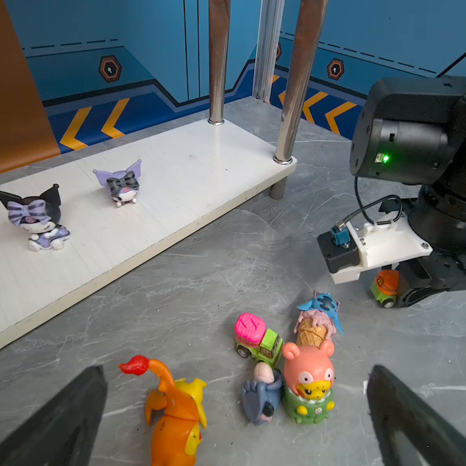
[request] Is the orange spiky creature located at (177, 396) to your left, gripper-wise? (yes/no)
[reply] Yes.
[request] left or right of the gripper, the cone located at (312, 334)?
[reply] Right, no doubt.
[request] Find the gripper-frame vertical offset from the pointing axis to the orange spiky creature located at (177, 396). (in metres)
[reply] Go 0.118 metres down.
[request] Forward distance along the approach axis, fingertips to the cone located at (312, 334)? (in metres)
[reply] 0.134 metres more.
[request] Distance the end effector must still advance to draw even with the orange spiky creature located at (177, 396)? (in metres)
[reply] Looks like 0.072 metres.
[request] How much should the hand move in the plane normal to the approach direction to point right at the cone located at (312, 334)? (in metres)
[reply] Shift 0.078 metres right and 0.124 metres down.
